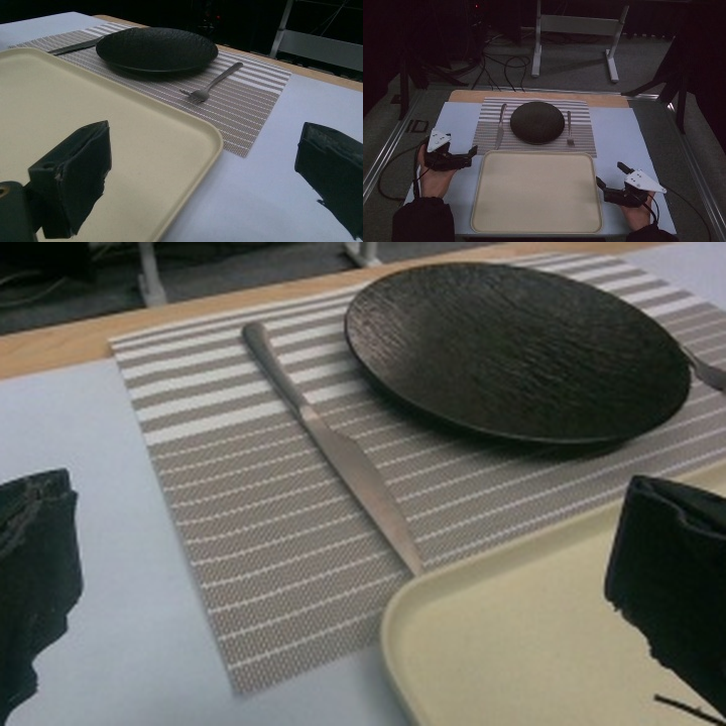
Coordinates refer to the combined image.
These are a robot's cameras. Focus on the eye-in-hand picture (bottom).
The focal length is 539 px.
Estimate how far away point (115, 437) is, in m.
0.301
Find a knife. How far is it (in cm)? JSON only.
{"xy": [330, 442], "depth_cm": 29.5}
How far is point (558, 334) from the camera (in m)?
0.365
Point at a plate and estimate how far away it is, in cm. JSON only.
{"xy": [516, 350], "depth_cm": 35.5}
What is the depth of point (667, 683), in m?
0.202
